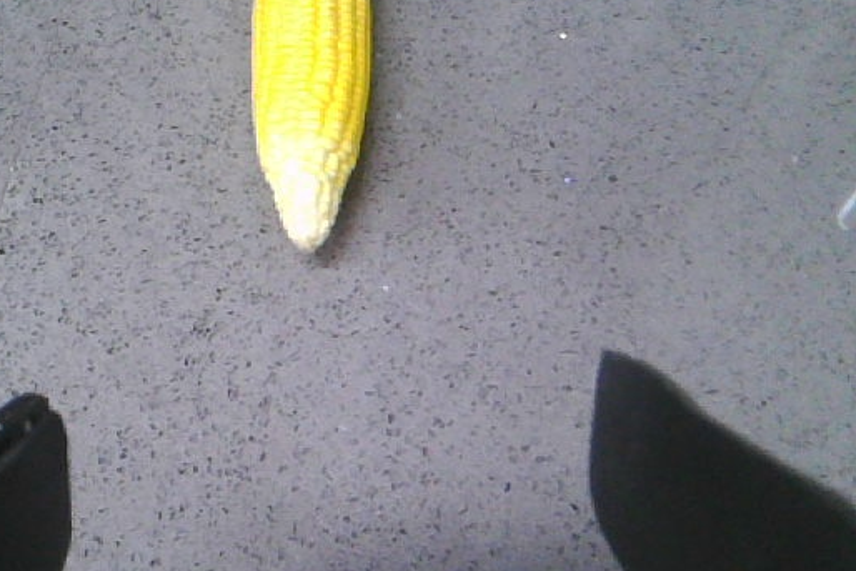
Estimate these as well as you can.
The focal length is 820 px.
### How close are the fingertips to the corn, distance-wise? A rough figure will do.
0.22 m

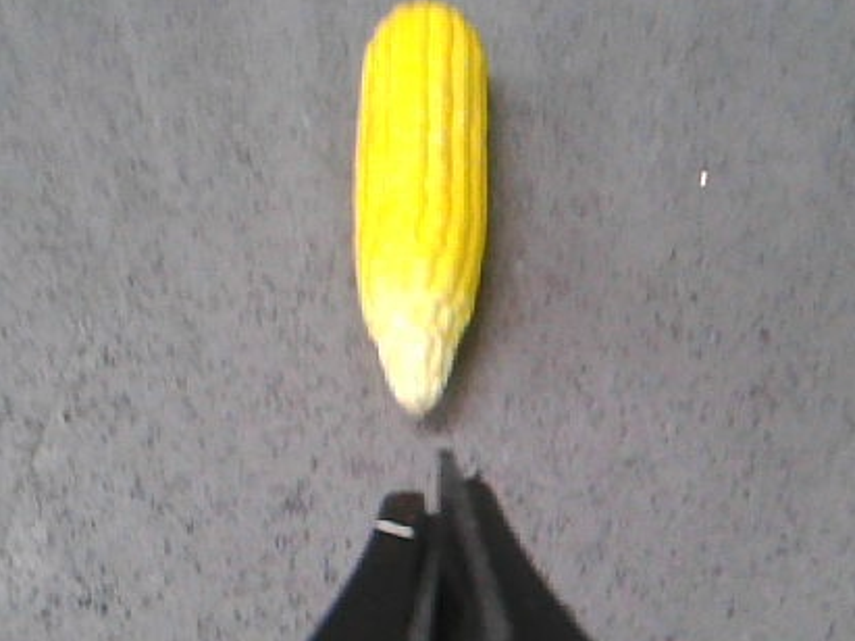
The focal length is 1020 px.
### How close are the fingertips to the corn, distance-wise? A rough figure will do.
0.24 m

